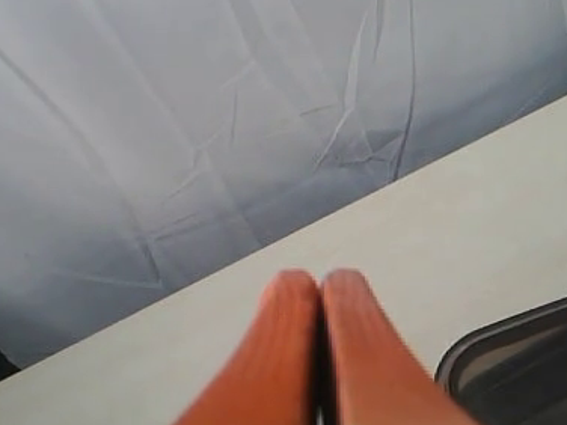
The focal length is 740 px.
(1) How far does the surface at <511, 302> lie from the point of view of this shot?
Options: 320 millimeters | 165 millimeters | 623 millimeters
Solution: 623 millimeters
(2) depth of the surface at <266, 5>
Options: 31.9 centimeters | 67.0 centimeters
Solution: 67.0 centimeters
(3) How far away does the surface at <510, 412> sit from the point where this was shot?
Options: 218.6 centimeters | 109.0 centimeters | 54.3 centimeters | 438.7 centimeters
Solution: 54.3 centimeters
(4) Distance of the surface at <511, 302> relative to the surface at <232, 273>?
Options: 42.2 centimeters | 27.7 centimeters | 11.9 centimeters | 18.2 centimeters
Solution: 27.7 centimeters
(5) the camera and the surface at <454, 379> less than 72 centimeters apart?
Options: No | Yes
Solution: Yes
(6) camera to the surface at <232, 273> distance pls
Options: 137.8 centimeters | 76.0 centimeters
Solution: 76.0 centimeters
